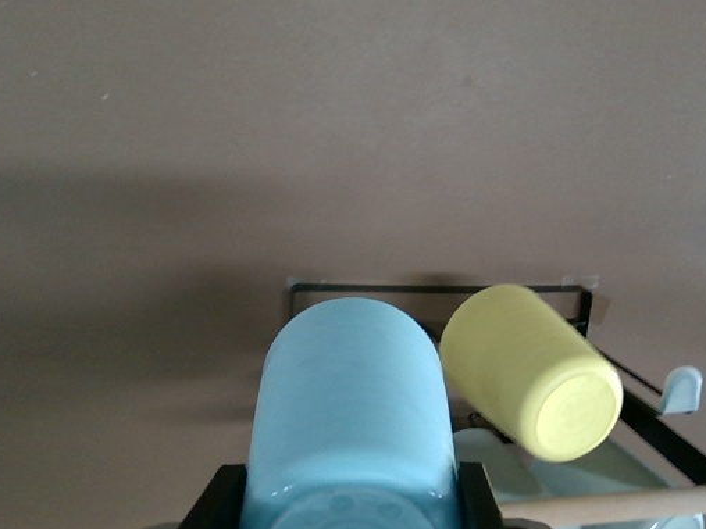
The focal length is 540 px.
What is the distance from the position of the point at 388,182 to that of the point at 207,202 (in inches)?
4.75

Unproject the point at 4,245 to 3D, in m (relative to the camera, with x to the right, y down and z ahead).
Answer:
(-0.217, -0.012, 0.348)

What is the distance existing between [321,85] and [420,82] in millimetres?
65

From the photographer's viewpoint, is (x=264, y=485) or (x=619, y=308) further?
(x=619, y=308)

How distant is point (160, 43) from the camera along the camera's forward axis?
13.07 inches

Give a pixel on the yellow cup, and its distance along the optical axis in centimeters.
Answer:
(532,372), 27.4 centimeters

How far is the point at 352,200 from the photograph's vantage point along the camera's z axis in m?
0.371

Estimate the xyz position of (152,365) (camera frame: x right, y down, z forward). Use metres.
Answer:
(-0.139, 0.071, 0.381)

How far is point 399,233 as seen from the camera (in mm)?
382

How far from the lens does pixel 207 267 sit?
369 mm

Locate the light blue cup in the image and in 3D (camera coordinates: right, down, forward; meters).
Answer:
[350,458], at (0.000, 0.049, 0.135)

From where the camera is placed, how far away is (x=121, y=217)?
353 mm

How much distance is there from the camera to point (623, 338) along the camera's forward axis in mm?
433

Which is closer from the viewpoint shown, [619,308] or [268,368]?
[268,368]

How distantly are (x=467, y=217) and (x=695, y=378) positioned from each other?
7.07 inches

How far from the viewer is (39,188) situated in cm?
34.3

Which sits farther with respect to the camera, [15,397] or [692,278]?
[692,278]

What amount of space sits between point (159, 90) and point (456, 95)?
0.190m

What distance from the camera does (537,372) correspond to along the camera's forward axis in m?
0.272
